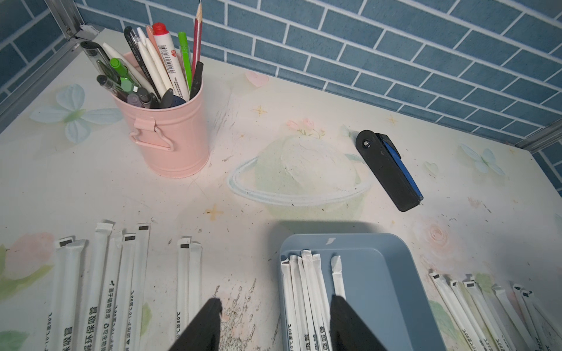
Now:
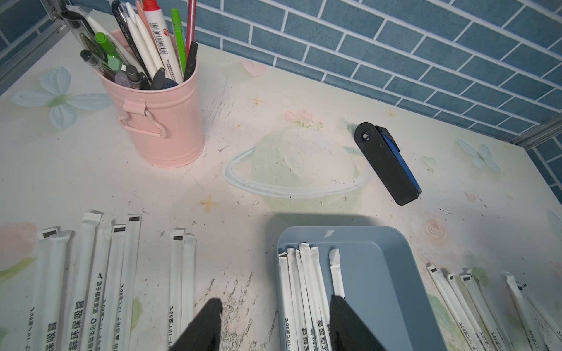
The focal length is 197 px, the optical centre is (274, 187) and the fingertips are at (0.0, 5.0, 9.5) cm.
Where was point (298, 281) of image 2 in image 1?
[300, 288]
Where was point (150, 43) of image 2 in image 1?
[159, 64]
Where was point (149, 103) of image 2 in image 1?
[158, 120]
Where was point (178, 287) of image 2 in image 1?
[185, 294]
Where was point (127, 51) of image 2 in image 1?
[138, 71]
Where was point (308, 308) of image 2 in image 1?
[310, 314]
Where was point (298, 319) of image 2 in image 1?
[300, 325]
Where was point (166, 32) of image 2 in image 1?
[174, 53]
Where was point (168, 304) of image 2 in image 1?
[175, 310]
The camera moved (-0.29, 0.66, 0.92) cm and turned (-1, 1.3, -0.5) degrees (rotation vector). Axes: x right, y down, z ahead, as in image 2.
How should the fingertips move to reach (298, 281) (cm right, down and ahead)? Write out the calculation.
In image 1: (300, 288)
Lens distortion: small
Corrected for the turn = (300, 288) rotated by (1, -1.3, 0.5) degrees = (294, 284)
Parallax in x = 294 - 298 = -4 px, too small to triangulate
Depth ≈ 24.3 cm
Right of the camera ≈ 2.9 cm
Down from the camera ≈ 10.9 cm
Offset = (right, down, depth) - fingertips = (2.9, 10.9, 24.3) - (0.0, 5.0, 9.5) = (2.9, 5.9, 14.8) cm
Between the fingers? no
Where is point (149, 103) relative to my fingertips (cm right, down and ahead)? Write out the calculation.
In image 1: (158, 120)
Lens distortion: small, but non-square pixels can throw off triangulation
Depth ≈ 18.7 cm
Right of the camera ≈ -11.8 cm
Down from the camera ≈ -7.4 cm
Offset = (right, down, depth) - fingertips = (-11.8, -7.4, 18.7) - (0.0, 5.0, 9.5) = (-11.8, -12.4, 9.2) cm
Between the fingers? no
